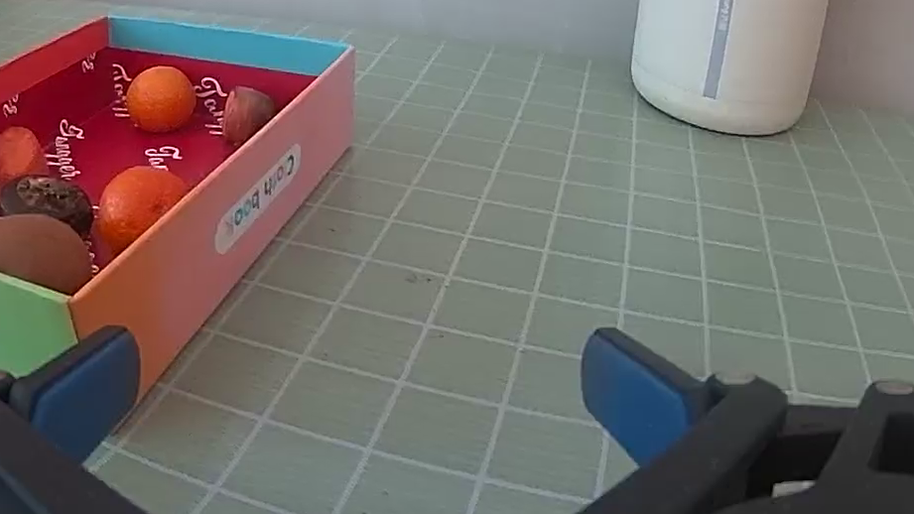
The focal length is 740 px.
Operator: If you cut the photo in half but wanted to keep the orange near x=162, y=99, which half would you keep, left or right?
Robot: left
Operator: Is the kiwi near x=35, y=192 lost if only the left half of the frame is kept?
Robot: no
